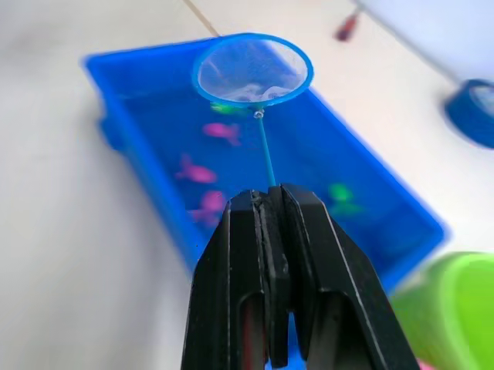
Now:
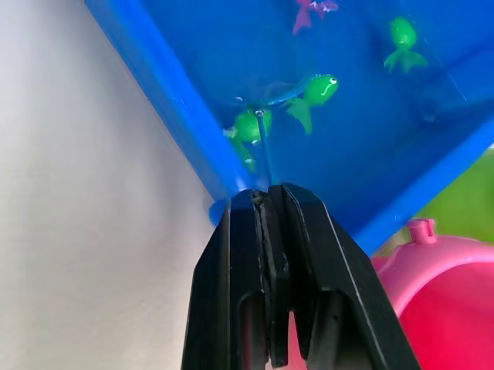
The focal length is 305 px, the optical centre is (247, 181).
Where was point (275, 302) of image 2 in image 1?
on the gripper
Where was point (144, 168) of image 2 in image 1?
[173, 299]
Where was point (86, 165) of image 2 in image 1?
[131, 295]
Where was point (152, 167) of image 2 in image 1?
[179, 298]
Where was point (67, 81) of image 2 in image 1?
[127, 234]
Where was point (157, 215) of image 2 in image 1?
[179, 338]
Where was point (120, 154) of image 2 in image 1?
[157, 287]
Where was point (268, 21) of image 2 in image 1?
hidden
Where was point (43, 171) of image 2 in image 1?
[100, 300]
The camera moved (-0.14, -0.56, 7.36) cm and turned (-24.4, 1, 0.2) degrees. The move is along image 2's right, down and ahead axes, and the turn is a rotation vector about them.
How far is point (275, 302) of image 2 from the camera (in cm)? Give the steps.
Same point in image 1: it moves with the camera, so can't triangulate
Depth by eye ≈ 6.3 cm
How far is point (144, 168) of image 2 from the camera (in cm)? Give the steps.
Same point in image 1: (173, 299)
Lens distortion: small
Corrected for the turn = (173, 299) rotated by (24.4, -1, -0.2) degrees = (173, 164)
Shift in x = 173 − 144 = 29 px
Pixels from centre = 173 − 247 = -74 px
Depth = (focal length × move right − pixels from centre × move ahead) ÷ shift = (305 × (-0.14) − (-74) × 7.36) ÷ 29 = (-42.7 − (-544.64)) ÷ 29 = 501.94 ÷ 29 = 17.3 cm
